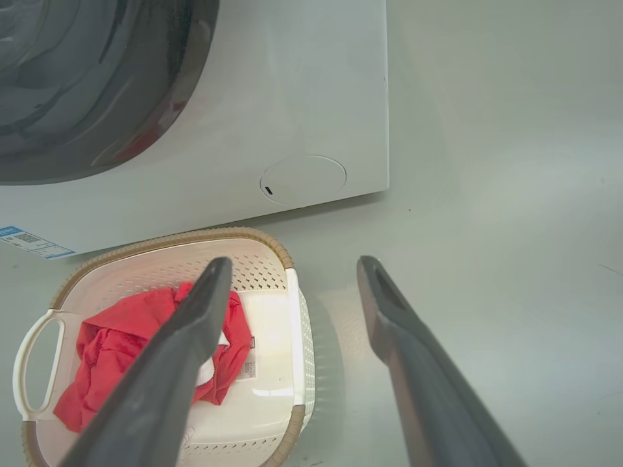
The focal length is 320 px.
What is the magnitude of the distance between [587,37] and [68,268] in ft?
3.14

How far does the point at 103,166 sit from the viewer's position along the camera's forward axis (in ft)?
1.01

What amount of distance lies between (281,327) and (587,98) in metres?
0.53

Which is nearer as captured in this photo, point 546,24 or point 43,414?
point 43,414

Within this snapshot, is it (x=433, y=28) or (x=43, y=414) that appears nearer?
(x=43, y=414)

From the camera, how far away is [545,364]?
32.5cm

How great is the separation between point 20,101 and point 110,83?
87 mm

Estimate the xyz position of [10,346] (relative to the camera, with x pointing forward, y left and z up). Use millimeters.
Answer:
(544, 544, -202)

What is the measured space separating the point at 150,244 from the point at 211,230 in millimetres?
74

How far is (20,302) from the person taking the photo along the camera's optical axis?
1.926 feet

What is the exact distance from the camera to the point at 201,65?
0.25m

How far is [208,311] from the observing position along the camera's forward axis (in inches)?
3.44

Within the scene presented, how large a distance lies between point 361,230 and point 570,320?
0.842ft

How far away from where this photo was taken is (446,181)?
454 mm

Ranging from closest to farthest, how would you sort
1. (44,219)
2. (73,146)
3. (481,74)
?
(73,146), (44,219), (481,74)

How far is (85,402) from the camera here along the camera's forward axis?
307mm

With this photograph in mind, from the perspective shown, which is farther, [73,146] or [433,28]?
[433,28]

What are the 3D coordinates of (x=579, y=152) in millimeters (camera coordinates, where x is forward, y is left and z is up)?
(424, -347, 105)

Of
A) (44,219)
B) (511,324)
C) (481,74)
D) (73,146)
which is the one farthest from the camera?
(481,74)

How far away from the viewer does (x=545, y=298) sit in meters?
0.35

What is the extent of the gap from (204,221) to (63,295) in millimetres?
193

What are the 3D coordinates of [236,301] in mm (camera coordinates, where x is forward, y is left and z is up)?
(423, 100, -92)

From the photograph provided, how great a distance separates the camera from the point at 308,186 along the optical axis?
1.379 feet
